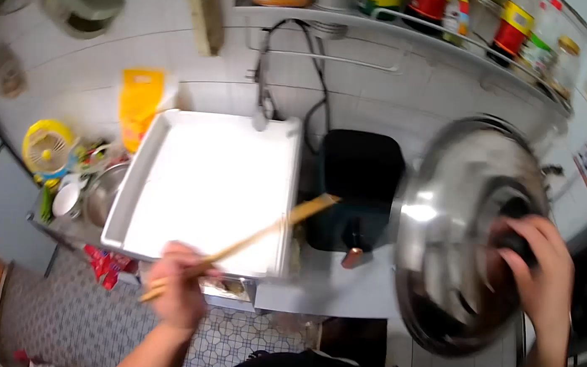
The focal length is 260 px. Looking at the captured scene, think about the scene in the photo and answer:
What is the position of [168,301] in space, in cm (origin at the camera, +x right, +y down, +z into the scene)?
(-13.3, 12.3, 23.0)

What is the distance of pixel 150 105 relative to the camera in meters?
0.596

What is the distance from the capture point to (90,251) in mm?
954

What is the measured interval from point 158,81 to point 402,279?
26.42 inches

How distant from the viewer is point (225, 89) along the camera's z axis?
2.076ft

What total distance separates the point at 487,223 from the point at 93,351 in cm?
197.0

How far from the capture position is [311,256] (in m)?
0.696

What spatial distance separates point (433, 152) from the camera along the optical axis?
261mm

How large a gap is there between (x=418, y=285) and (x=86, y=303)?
1954 millimetres

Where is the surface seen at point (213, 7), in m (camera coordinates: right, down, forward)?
(-0.154, -0.351, 0.408)

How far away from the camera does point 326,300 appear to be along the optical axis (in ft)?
2.148

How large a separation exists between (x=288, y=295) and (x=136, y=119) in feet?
2.155

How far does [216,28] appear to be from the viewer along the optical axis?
0.448 metres

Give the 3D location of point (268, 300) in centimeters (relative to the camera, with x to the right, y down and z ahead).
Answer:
(-6.7, 31.0, 63.7)

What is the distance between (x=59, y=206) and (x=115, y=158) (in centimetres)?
30.4

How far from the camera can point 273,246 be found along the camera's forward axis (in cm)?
44.6

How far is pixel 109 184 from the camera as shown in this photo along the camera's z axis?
67.6 centimetres

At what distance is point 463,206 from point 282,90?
521 mm
